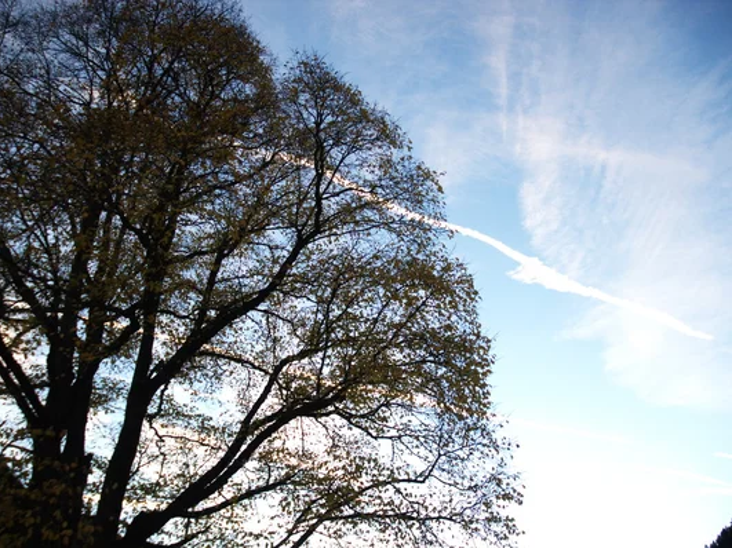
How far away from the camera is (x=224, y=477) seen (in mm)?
13258

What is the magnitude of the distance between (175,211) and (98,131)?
7.77 ft

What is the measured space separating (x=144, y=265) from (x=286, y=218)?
3.70m

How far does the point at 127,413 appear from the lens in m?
13.3

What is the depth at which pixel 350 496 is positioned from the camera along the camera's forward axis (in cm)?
1400

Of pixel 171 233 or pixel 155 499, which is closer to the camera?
pixel 171 233

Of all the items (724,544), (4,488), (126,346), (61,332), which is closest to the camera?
(4,488)

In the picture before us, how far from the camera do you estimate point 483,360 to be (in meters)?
15.0

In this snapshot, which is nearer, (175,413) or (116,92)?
(116,92)

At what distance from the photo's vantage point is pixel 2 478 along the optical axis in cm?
1049

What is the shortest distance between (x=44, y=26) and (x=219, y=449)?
1261 centimetres

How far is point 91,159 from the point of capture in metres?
12.5

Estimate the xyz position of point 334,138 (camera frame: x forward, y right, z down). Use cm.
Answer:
(1492, -83, -357)

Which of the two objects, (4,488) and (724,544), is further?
(724,544)

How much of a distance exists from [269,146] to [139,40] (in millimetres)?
4176

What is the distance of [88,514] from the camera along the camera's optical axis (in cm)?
1278

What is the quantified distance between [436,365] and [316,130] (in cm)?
688

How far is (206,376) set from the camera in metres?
17.1

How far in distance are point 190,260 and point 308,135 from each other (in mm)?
4484

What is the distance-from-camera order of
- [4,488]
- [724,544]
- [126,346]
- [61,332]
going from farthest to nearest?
[724,544], [126,346], [61,332], [4,488]

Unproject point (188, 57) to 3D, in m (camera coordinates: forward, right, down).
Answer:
(14.67, -4.58, -5.60)

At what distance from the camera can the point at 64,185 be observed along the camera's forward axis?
1226 centimetres

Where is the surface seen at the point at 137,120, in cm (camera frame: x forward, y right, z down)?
(1307, -524, -352)
